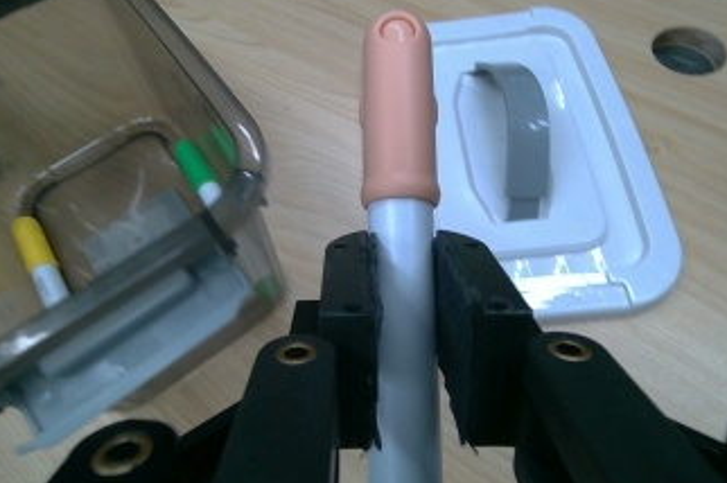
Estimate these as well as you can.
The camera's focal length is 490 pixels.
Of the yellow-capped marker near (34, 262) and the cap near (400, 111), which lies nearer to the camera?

cap

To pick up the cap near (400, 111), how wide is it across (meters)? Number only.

0.018

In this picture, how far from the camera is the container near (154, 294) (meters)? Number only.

0.174

